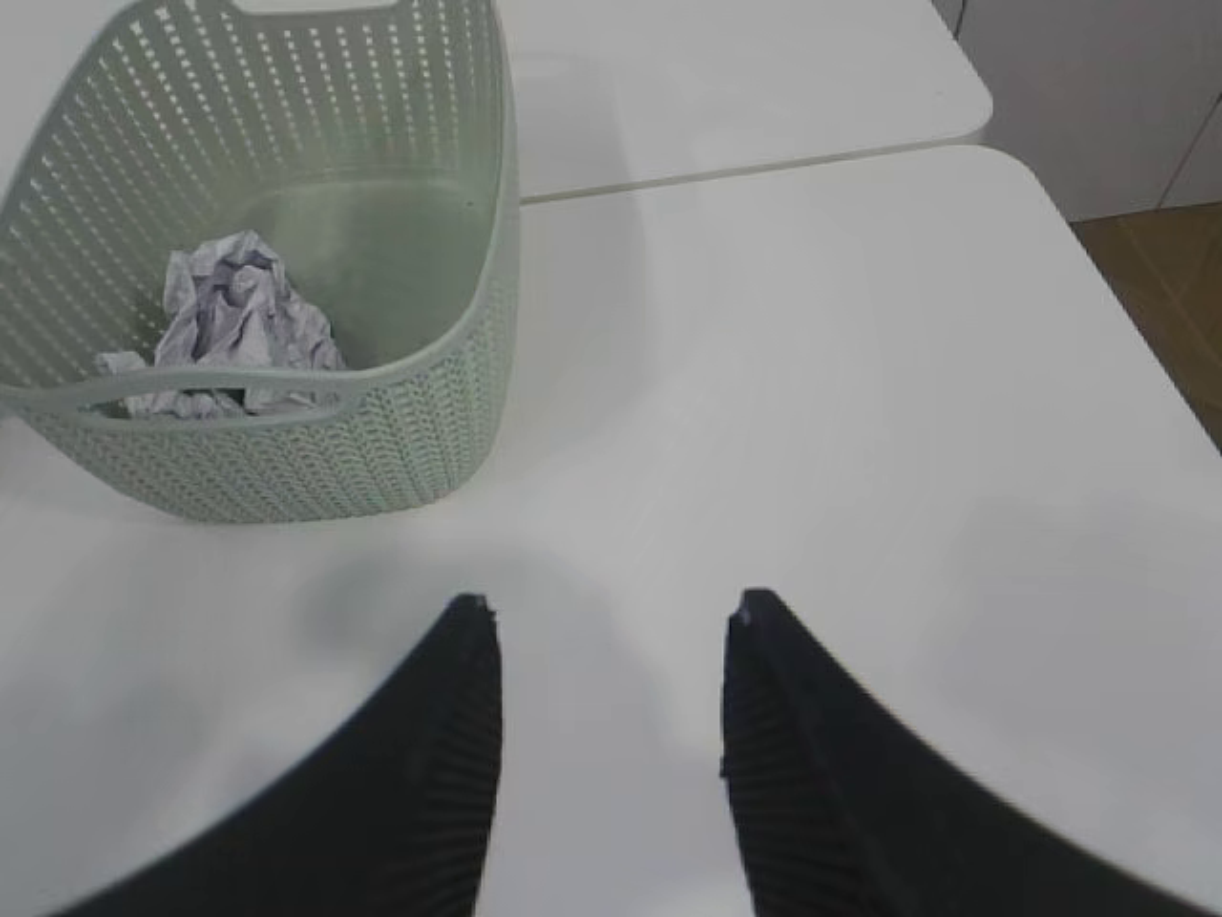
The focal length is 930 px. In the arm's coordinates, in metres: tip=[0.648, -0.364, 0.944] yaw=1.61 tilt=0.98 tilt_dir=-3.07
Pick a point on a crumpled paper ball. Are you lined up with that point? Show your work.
Crumpled paper ball: pixel (230, 323)
Where the gripper would land, going straight down: (625, 828)
Gap right in the picture ≈ -0.132 m
Gap up in the picture ≈ 0.160 m
Picture right, in the arm's axes = (cos(yaw), sin(yaw)) = (cos(1.61), sin(1.61)) = (-0.039, 0.999)
Picture up, in the arm's axes = (-sin(yaw), cos(yaw)) = (-0.999, -0.039)
Move = gap right × picture right + gap up × picture up = -0.132 × (-0.039, 0.999) + 0.160 × (-0.999, -0.039) = (-0.155, -0.138) m
Target = tip + move = (0.648, -0.364) + (-0.155, -0.138) = (0.493, -0.502) m
Length of the move = √((-0.155)² + (-0.138)²) = 0.208 m
Lined up (within 0.02 m)? 0.208 ≥ 0.02, so no
